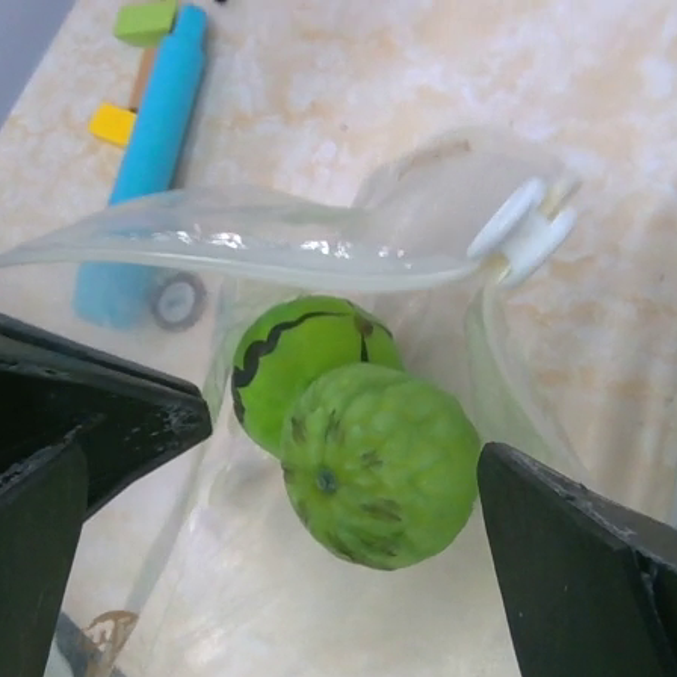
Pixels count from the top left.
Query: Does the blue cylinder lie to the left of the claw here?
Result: Yep.
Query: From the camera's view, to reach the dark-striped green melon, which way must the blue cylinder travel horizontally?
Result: Right.
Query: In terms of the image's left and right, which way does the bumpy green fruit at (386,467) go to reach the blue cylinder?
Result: Left.
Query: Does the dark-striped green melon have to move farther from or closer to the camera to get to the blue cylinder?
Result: Farther.
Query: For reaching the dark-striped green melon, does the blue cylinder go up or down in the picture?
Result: Down.
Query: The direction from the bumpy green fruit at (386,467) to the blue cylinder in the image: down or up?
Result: Up.
